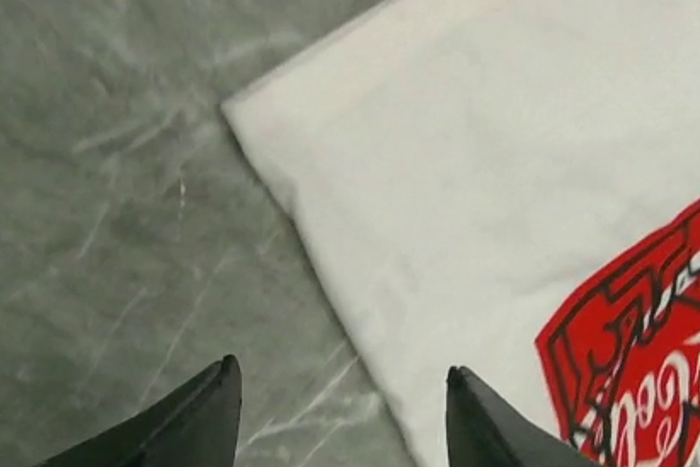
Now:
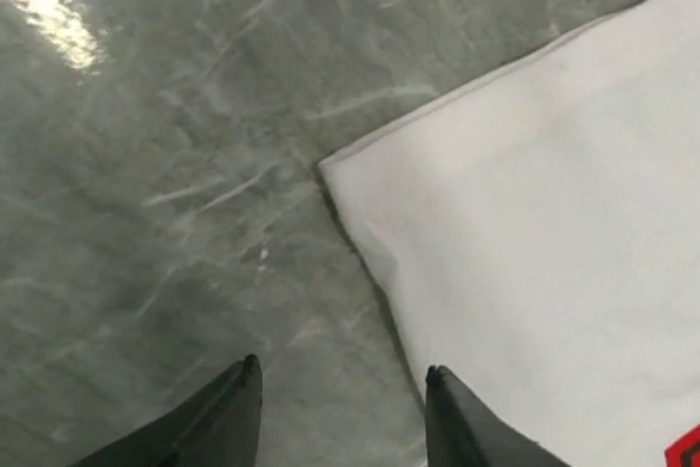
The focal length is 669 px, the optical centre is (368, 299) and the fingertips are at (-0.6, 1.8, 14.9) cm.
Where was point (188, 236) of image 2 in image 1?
[115, 176]
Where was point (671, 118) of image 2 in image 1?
[499, 57]
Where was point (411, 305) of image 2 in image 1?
[315, 229]
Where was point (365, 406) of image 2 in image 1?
[286, 323]
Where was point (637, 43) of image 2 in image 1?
out of view
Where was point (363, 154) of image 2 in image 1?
[258, 94]
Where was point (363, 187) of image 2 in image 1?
[261, 124]
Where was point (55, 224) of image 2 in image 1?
out of view
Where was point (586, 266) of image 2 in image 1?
[452, 186]
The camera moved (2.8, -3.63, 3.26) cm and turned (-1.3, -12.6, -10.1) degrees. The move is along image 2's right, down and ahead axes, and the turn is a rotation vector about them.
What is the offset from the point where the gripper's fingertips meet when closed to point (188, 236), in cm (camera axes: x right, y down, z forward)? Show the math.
Same point in image 1: (115, 176)
Lens distortion: small
Without the rotation = (115, 176) rotated by (1.3, 12.6, 10.1) degrees = (296, 139)
Shift in x = 296 - 188 = 108 px
Pixels from centre = 296 - 368 = -72 px
Depth = (focal length · move right - pixels from centre · move ahead) / shift = (669 · 2.8 - (-72) · 3.26) / 108 = (1873.2 - (-234.72)) / 108 = 2107.92 / 108 = 19.5 cm
Right of the camera = (x - centre x) · depth / focal length = (188 - 368) · 19.5 / 669 = -5.2 cm
Down from the camera = (y - centre y) · depth / focal length = (236 - 299) · 19.5 / 669 = -1.8 cm
Offset = (right, down, depth) - fingertips = (-5.2, -1.8, 19.5) - (-0.6, 1.8, 14.9) = (-4.6, -3.6, 4.6) cm
Would the fingertips close on that exact spot? no
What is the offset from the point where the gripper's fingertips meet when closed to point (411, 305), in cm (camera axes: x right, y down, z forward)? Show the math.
Same point in image 1: (315, 229)
Lens distortion: small
Without the rotation = (315, 229) rotated by (1.3, 12.6, 10.1) degrees = (477, 218)
Shift in y = 218 - 305 = -87 px
Pixels from centre = 218 - 299 = -81 px
Depth = (focal length · move down - pixels from centre · move ahead) / shift = (669 · (-3.63) - (-81) · 3.26) / (-87) = (-2428.47 - (-264.06)) / (-87) = -2164.41 / (-87) = 24.9 cm
Right of the camera = (x - centre x) · depth / focal length = (411 - 368) · 24.9 / 669 = 1.6 cm
Down from the camera = (y - centre y) · depth / focal length = (305 - 299) · 24.9 / 669 = 0.2 cm
Offset = (right, down, depth) - fingertips = (1.6, 0.2, 24.9) - (-0.6, 1.8, 14.9) = (2.2, -1.6, 10.0) cm
Would the fingertips close on that exact spot? no
